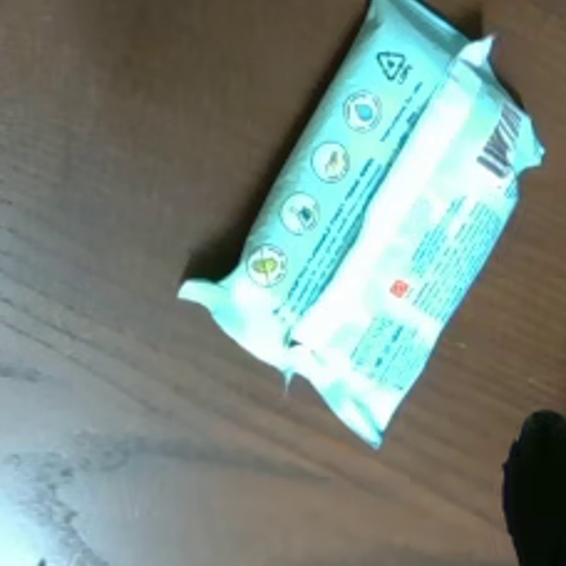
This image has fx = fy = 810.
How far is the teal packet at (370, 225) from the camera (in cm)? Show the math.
Physical size ≈ 12.8 cm
Opposite edges: (279, 368), (490, 40)
Size in pixels = √((490 - 279)² + (368 - 40)²) = 390 px
Distance = focal length × physical size / size in pixels = 810 × 12.8 / 390 = 26.6 cm
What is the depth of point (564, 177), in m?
0.29
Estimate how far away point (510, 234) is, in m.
0.28
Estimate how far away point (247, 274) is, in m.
0.25
